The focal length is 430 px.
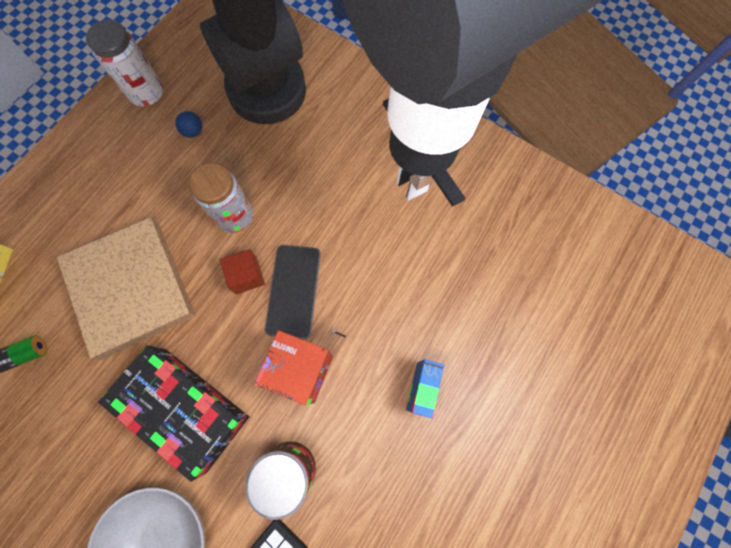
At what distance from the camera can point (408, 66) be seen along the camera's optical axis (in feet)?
0.746

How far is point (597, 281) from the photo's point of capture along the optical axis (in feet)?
2.260

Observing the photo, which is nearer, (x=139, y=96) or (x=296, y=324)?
(x=296, y=324)

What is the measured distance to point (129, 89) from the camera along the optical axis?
70.6cm

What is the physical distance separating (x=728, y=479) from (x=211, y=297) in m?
1.629

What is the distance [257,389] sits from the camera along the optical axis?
63.4 cm

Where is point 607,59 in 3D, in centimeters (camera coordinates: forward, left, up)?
(116.4, -66.0, 58.5)

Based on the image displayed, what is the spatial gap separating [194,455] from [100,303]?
26.8 cm

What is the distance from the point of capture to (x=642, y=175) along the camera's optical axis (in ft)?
5.216

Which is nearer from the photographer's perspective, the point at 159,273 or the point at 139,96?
the point at 159,273

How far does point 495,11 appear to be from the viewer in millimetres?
182

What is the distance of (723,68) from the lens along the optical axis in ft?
5.658

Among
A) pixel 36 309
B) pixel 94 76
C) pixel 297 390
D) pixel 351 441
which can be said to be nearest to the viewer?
pixel 297 390

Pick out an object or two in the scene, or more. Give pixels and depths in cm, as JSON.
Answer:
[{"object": "jar", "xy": [124, 62], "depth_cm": 65.7}, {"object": "box", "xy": [425, 388], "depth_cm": 56.4}, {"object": "ball", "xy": [188, 124], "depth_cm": 70.5}]

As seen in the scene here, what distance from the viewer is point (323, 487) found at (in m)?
0.602

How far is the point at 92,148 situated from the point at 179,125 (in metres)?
0.166

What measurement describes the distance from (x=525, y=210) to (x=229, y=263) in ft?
1.602

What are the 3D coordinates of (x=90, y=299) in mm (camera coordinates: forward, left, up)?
(633, 408, -37)
